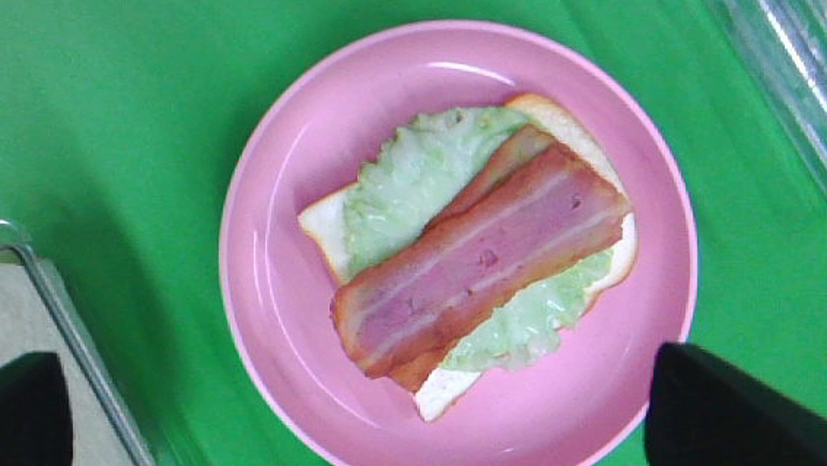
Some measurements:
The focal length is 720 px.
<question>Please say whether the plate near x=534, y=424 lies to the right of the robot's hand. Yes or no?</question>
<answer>Yes.</answer>
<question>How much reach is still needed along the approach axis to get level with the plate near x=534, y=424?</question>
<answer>0.175 metres.</answer>
